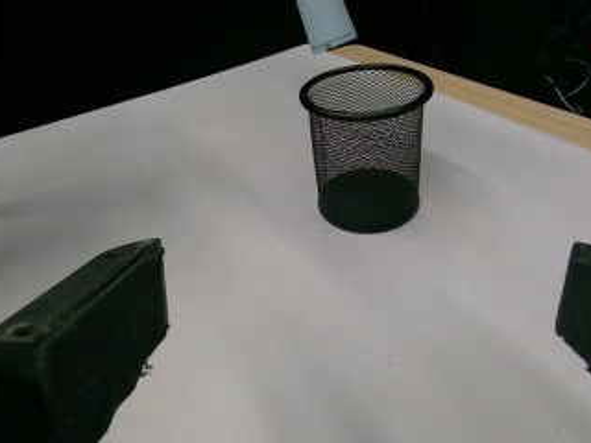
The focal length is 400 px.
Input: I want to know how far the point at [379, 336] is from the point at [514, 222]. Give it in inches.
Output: The estimated distance from the point at [514, 222] to the point at [379, 336] is 5.7 in.
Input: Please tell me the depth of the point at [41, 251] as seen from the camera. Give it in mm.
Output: The estimated depth of the point at [41, 251] from the camera is 343 mm.
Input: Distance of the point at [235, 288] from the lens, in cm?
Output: The estimated depth of the point at [235, 288] from the camera is 28.1 cm.
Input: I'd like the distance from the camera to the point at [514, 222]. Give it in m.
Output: The depth of the point at [514, 222] is 0.290 m.
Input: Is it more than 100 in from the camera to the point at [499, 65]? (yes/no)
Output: No
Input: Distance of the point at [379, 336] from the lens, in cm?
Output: Measured from the camera, the point at [379, 336] is 23.5 cm away.
